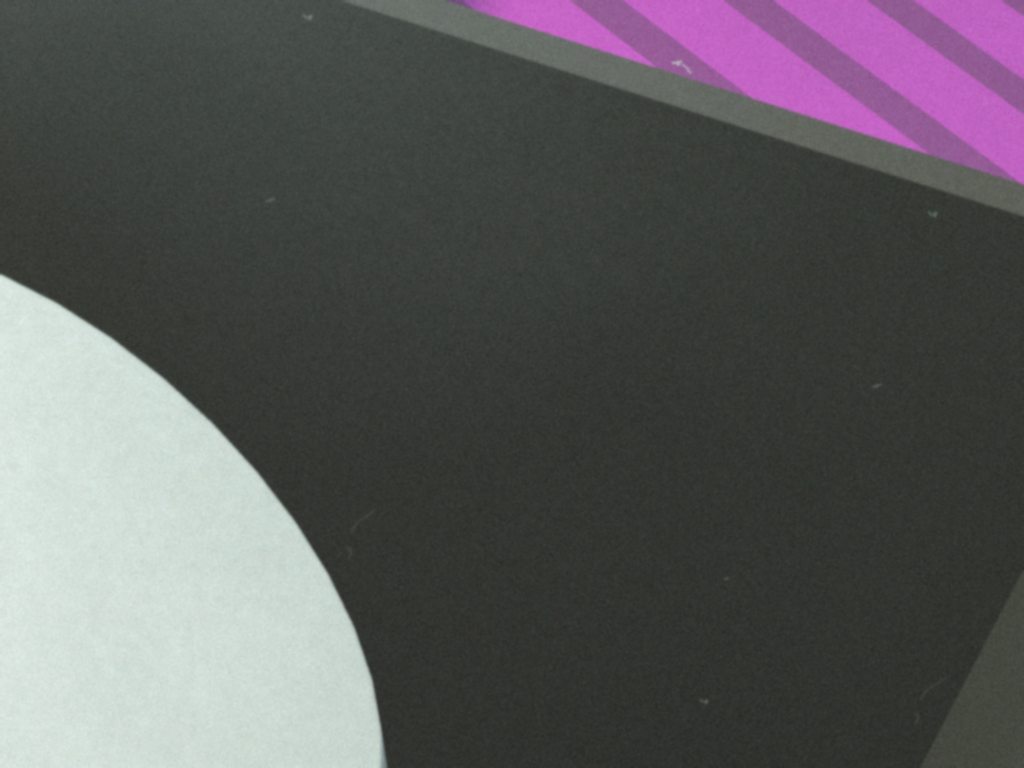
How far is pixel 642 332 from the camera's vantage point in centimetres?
40.2

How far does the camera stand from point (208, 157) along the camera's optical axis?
15.41 inches

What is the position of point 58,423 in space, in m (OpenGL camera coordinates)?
(-0.044, -0.004, -0.330)

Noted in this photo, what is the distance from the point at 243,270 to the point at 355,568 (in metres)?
0.044

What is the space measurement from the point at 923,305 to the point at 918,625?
46mm

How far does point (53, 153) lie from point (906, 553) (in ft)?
0.374

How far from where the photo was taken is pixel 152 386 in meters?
0.346

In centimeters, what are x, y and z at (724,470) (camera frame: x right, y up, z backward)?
(2.6, -1.0, -41.2)

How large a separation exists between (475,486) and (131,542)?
0.314ft

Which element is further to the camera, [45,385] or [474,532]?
[474,532]

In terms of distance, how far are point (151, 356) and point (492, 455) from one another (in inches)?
1.67

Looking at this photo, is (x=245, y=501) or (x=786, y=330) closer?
(x=245, y=501)

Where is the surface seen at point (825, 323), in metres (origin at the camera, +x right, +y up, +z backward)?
(0.037, 0.007, -0.401)

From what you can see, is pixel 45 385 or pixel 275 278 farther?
pixel 275 278

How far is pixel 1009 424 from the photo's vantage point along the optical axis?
0.408 m

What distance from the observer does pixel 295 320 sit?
40.3 centimetres

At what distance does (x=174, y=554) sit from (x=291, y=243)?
0.077m

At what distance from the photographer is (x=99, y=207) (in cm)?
39.5

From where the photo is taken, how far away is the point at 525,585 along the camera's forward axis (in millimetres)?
422

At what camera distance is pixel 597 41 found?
78.7cm

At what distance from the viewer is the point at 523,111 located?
1.270 ft
